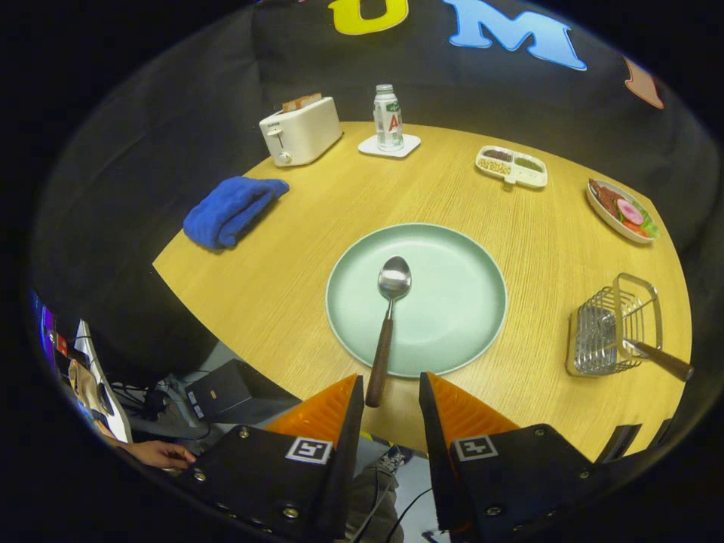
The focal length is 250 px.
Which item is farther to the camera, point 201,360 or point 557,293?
point 201,360

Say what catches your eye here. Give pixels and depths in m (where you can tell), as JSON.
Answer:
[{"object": "divided snack tray", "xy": [512, 166], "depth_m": 0.399}, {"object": "wire cutlery holder", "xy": [611, 327]}, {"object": "folded blue towel", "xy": [230, 211], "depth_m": 0.359}, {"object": "pale green plate", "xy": [464, 264], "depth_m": 0.285}, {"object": "white toaster", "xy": [300, 130], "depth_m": 0.453}, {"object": "water bottle", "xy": [387, 117]}]

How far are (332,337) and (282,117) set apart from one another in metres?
0.523

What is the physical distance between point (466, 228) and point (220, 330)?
38.7 centimetres

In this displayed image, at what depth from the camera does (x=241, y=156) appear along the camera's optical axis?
730 millimetres

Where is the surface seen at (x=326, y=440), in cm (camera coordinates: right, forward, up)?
(-1.6, 7.5, -7.5)

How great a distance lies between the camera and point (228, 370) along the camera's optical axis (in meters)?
0.636

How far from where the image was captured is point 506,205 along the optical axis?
0.350 meters

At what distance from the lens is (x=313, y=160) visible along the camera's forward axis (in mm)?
531

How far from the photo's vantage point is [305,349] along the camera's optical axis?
0.853 feet

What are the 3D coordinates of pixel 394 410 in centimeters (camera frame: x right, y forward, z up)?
(2.8, 20.2, -15.4)

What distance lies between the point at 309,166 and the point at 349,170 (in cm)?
11.8

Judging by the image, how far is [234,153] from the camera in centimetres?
71.8

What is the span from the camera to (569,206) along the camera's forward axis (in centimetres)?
32.8

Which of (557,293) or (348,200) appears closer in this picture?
(557,293)

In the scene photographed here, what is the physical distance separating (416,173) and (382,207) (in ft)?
0.449

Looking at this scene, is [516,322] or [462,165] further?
[462,165]

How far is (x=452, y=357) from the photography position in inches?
8.47
